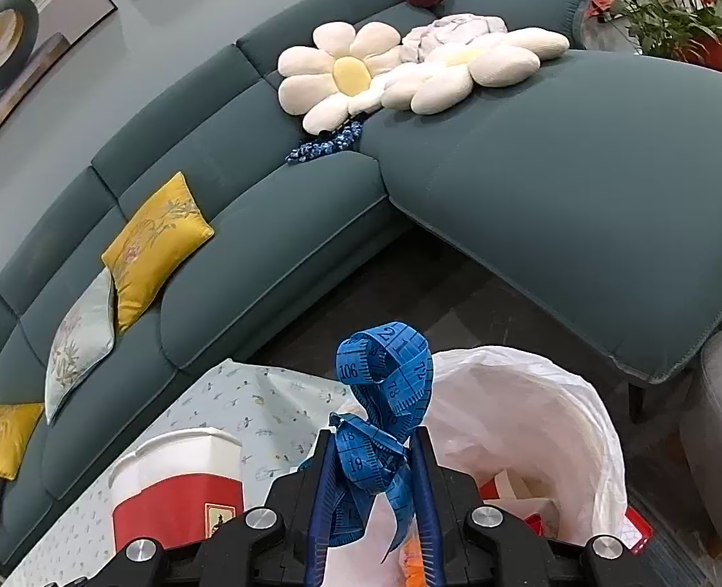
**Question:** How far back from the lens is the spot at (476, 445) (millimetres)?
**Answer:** 370 mm

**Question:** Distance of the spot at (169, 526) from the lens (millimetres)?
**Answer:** 124 mm

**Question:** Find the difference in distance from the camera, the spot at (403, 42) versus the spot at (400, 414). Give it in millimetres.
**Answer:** 1136 mm

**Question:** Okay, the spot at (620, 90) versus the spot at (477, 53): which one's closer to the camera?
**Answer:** the spot at (620, 90)

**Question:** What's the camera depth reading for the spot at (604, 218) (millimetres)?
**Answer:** 424 mm

